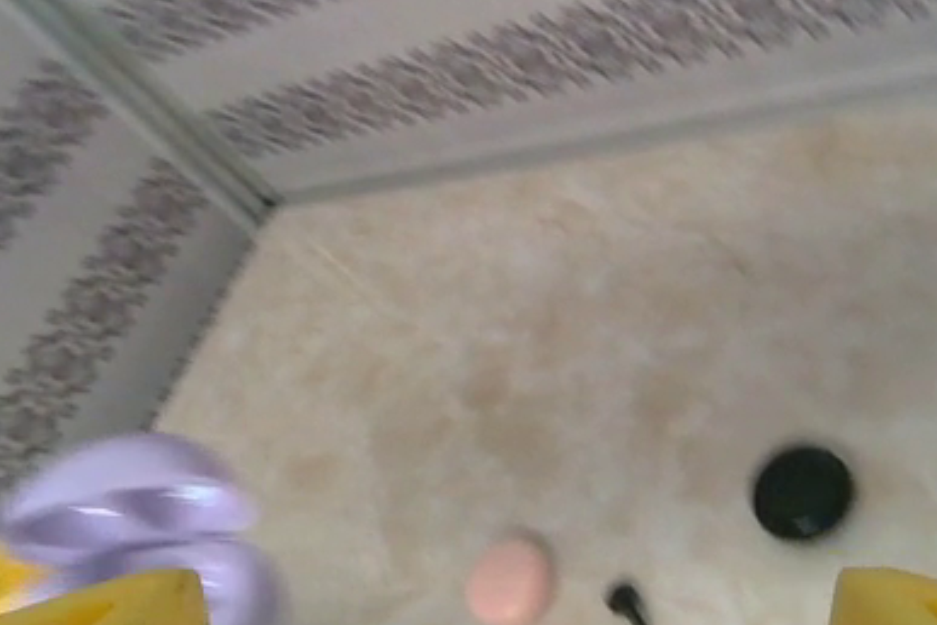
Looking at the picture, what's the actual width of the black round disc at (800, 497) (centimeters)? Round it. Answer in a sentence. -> The width of the black round disc at (800, 497) is 5 cm.
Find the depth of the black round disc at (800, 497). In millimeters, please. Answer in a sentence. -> The depth of the black round disc at (800, 497) is 442 mm.
